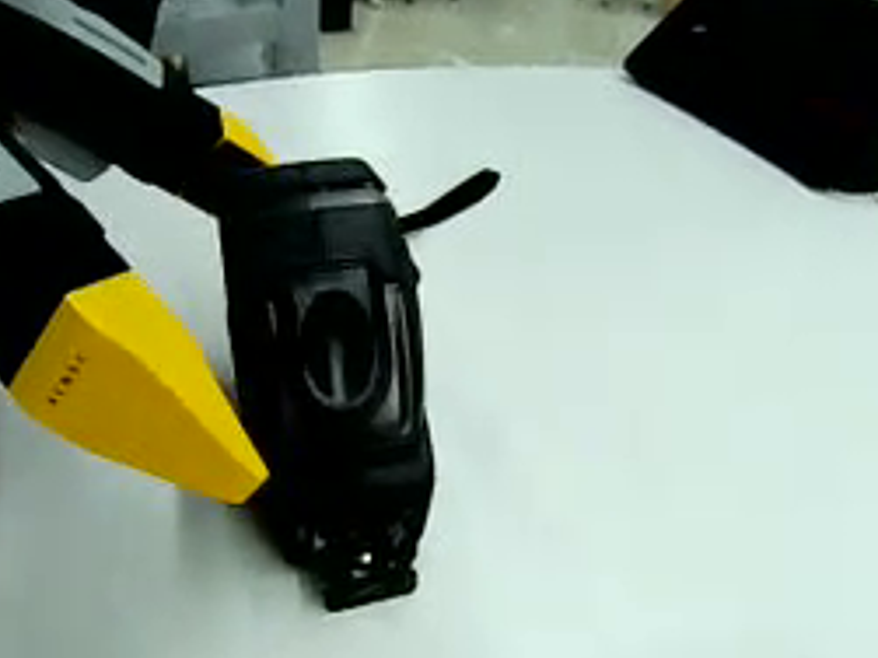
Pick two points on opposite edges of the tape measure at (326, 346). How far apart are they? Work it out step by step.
Real size: about 10.9 cm
Endpoints: (310, 164), (350, 603)
Size in the image = sqrt((350 - 310)^2 + (603 - 164)^2) = 441 px
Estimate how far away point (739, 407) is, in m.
0.244
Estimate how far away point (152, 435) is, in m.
0.119
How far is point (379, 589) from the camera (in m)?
0.176
